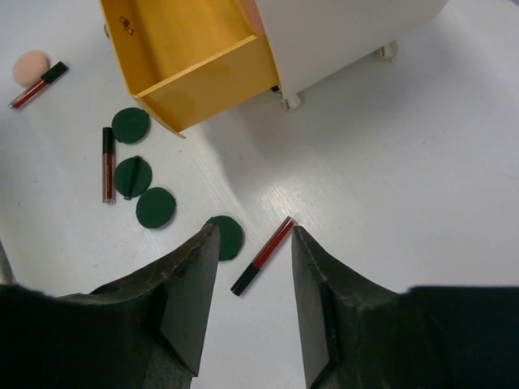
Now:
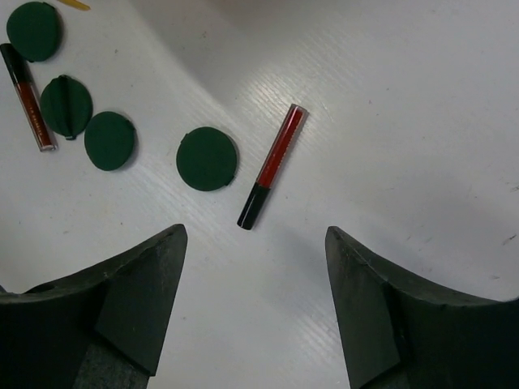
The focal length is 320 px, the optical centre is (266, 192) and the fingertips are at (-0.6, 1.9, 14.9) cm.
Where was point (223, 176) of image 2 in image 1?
[229, 252]
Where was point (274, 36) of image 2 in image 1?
[287, 171]
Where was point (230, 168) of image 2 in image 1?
[235, 249]
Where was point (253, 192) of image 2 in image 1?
[247, 269]
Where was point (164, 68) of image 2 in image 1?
[209, 170]
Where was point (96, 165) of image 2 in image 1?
[139, 221]
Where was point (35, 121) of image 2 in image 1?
[107, 180]
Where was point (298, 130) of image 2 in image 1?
[288, 234]
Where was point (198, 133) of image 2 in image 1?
[220, 218]
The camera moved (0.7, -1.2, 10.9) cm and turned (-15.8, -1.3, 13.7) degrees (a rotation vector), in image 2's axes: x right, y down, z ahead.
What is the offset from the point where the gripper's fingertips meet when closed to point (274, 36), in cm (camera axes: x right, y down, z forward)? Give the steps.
Match in image 1: (287, 171)
Lens distortion: small
Corrected for the turn = (287, 171) rotated by (15.8, 1.3, -13.7) degrees = (279, 73)
Disparity in y = 73 - 36 = 37 px
Pixels from centre = 73 - 192 = -119 px
Depth = (focal length × move down - pixels from centre × move ahead) / disparity = (320 × (-1.2) - (-119) × 10.9) / 37 = (-384 - (-1297.1)) / 37 = 913.1 / 37 = 24.7 cm
Right of the camera = (x - centre x) × depth / focal length = (274 - 266) × 24.7 / 320 = 0.6 cm
Down from the camera = (y - centre y) × depth / focal length = (36 - 192) × 24.7 / 320 = -12.0 cm
Offset = (right, down, depth) - fingertips = (0.6, -12.0, 24.7) - (-0.6, 1.9, 14.9) = (1.2, -13.9, 9.8) cm
Would closing now pinch that exact spot? no
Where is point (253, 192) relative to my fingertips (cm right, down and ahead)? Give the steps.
Match in image 1: (247, 269)
Lens distortion: small
Corrected for the turn = (247, 269) rotated by (15.8, 1.3, -13.7) degrees = (263, 181)
Disparity in y = 181 - 192 = -11 px
Pixels from centre = 181 - 192 = -11 px
Depth = (focal length × move down - pixels from centre × move ahead) / disparity = (320 × (-1.2) - (-11) × 10.9) / (-11) = (-384 - (-119.9)) / (-11) = -264.1 / (-11) = 24.0 cm
Right of the camera = (x - centre x) × depth / focal length = (253 - 266) × 24.0 / 320 = -1.0 cm
Down from the camera = (y - centre y) × depth / focal length = (192 - 192) × 24.0 / 320 = 0.0 cm
Offset = (right, down, depth) - fingertips = (-1.0, 0.0, 24.0) - (-0.6, 1.9, 14.9) = (-0.4, -1.9, 9.1) cm
Would closing now pinch that exact spot? no
